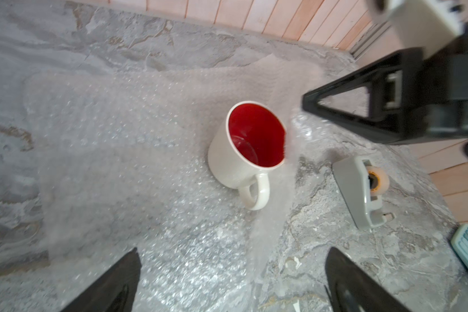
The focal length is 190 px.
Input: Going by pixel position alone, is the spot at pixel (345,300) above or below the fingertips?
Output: below
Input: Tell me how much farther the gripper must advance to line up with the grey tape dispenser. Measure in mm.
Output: 186
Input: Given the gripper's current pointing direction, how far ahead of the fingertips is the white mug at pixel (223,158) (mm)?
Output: 133
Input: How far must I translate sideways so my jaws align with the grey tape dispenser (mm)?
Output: 209 right
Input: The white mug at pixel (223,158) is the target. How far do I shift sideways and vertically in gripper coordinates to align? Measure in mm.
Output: 10 left; 23 down
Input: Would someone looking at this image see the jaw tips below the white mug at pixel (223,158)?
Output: yes
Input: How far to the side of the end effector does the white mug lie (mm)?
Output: 10 left
